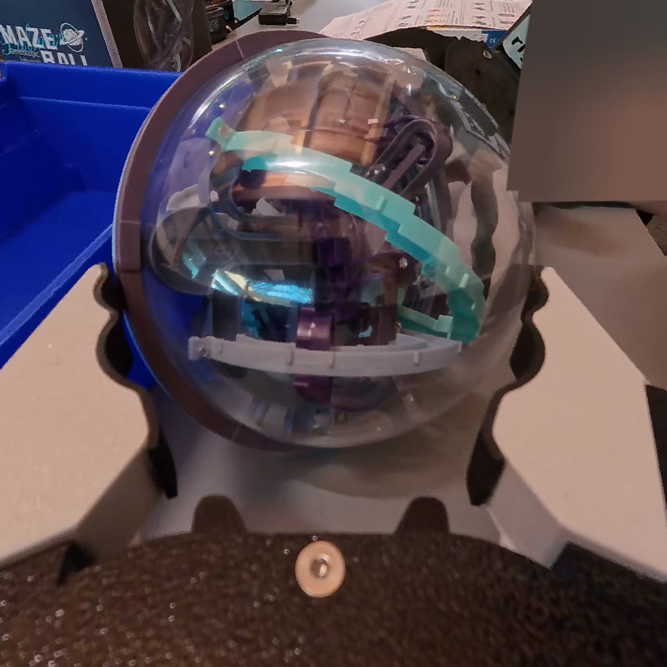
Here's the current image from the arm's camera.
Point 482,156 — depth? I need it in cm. The z-distance from the camera to point 482,156 is 12.5cm.
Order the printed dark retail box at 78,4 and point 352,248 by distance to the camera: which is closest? Of the printed dark retail box at 78,4 and point 352,248, nearest the camera position is point 352,248.
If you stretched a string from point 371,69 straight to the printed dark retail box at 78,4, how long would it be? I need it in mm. The straight-line distance between point 371,69 and the printed dark retail box at 78,4 is 387mm.
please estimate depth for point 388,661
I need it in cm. Point 388,661 lies at roughly 4.7cm from the camera.
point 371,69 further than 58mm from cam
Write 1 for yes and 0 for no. 1
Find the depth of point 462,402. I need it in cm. The range from the camera to point 462,402 is 21.8cm.
